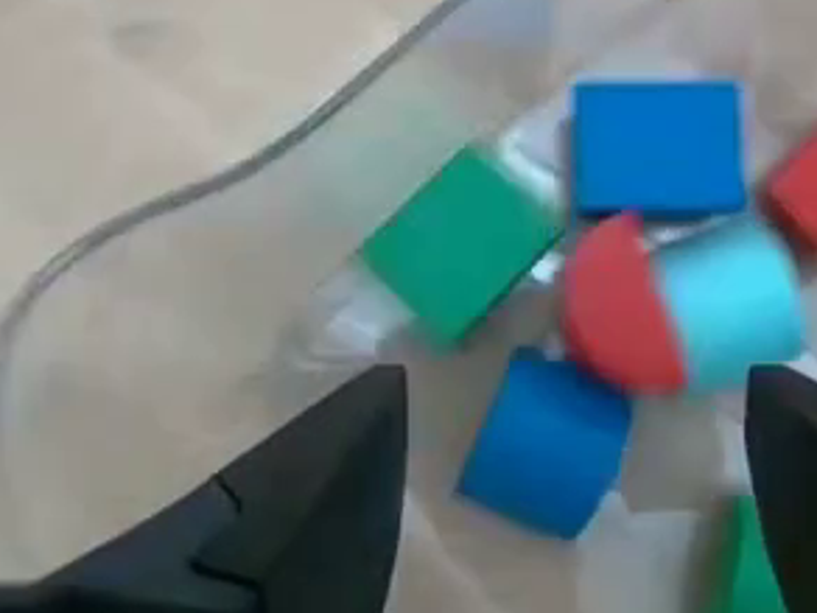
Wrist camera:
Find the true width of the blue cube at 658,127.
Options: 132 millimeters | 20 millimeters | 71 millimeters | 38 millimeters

38 millimeters

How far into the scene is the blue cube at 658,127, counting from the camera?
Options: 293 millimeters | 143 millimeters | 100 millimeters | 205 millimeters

205 millimeters

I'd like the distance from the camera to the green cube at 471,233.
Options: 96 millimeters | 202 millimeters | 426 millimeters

202 millimeters

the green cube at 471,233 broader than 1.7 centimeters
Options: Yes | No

Yes

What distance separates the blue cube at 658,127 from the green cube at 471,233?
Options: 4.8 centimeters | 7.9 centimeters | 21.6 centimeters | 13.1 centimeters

4.8 centimeters

